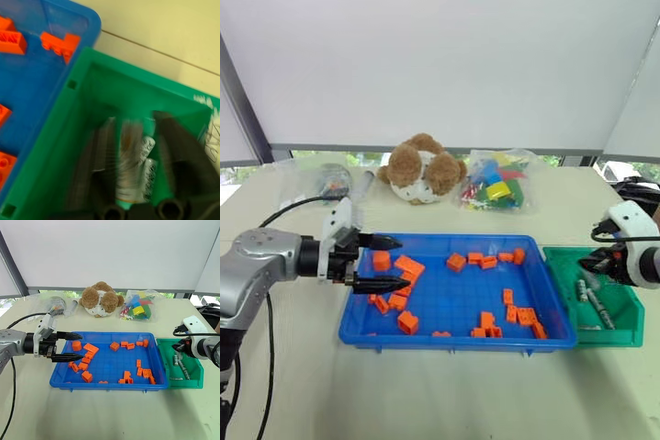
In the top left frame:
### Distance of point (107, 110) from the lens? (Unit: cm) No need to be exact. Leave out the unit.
20

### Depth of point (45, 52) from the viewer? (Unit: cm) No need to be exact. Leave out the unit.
22

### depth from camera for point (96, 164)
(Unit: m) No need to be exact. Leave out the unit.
0.07

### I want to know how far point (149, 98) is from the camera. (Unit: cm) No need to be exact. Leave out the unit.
16

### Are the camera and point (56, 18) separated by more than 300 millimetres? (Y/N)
N

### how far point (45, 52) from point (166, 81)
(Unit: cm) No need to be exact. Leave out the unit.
15

